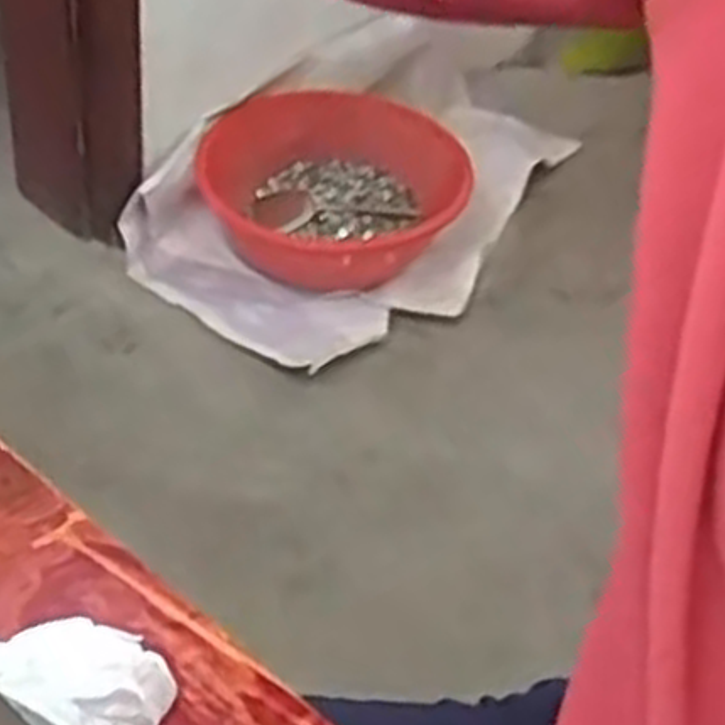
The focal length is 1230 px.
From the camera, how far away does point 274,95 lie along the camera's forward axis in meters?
1.871

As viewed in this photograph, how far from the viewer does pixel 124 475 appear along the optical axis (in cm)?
145.1

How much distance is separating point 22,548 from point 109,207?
1.463 m

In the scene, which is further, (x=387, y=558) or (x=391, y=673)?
(x=387, y=558)

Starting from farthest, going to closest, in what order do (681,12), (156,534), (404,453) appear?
(404,453)
(156,534)
(681,12)

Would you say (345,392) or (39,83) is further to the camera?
(39,83)

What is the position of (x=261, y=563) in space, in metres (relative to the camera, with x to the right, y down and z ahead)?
(-0.111, 0.221, 1.347)

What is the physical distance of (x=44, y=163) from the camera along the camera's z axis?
6.020ft

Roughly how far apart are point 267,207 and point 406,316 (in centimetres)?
31.1

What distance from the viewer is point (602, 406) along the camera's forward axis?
1623mm

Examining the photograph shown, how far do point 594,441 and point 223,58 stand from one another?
73.1cm

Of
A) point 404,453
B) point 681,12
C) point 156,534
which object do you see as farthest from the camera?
point 404,453

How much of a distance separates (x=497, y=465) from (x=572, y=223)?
1.647 ft

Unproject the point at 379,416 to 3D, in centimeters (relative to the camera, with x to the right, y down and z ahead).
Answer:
(2.0, 6.9, 158.2)

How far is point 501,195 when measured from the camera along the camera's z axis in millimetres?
1897

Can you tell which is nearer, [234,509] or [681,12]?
[681,12]

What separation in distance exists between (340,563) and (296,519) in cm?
8.0

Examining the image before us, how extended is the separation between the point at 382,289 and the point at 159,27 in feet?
1.509

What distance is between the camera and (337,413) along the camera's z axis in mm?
1572

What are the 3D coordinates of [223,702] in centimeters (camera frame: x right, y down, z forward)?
(-4.3, 10.7, 38.1)

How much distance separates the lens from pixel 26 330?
165.1 cm

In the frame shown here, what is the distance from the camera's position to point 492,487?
1512mm

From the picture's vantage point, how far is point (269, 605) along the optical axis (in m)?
1.296
